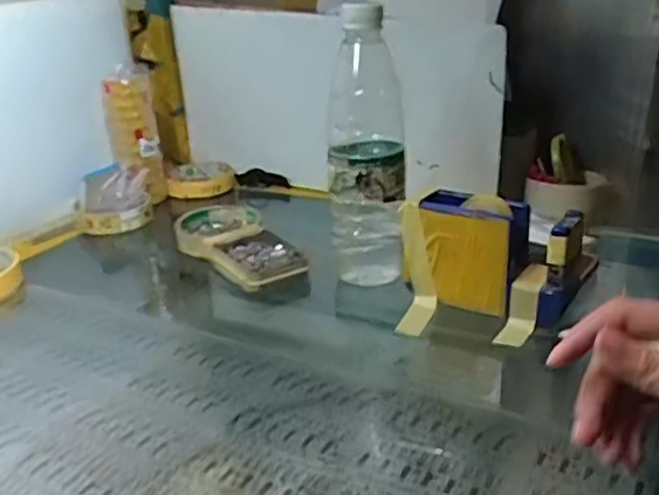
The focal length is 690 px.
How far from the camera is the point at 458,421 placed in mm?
410

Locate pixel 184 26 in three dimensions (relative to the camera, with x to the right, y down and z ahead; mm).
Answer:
(-188, -287, 899)

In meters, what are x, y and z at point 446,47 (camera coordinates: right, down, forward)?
(0.128, -0.219, 0.749)

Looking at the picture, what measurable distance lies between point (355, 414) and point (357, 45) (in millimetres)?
290

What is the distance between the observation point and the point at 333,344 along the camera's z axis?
0.899 m

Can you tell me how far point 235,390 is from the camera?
45.8 centimetres

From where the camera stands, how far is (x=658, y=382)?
31.5cm

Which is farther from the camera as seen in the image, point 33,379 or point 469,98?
point 469,98

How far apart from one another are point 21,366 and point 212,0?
0.826m

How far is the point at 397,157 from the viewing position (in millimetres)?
573

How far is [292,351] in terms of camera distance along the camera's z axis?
3.060 ft

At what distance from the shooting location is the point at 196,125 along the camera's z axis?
39.82 inches

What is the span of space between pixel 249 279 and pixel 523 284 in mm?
231

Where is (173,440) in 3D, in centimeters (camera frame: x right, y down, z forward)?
(-9.4, 11.6, 41.6)

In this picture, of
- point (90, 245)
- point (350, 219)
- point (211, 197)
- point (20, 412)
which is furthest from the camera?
point (211, 197)

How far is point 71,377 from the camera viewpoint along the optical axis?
1.608 ft

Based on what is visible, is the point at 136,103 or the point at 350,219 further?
the point at 136,103

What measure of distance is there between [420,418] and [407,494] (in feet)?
0.208

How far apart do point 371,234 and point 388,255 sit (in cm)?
3.1

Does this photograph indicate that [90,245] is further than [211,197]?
No

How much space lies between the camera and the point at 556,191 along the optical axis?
723 millimetres

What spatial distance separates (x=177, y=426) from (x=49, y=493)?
79 mm

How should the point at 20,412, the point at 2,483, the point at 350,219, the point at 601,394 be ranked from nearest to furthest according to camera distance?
the point at 601,394, the point at 2,483, the point at 20,412, the point at 350,219
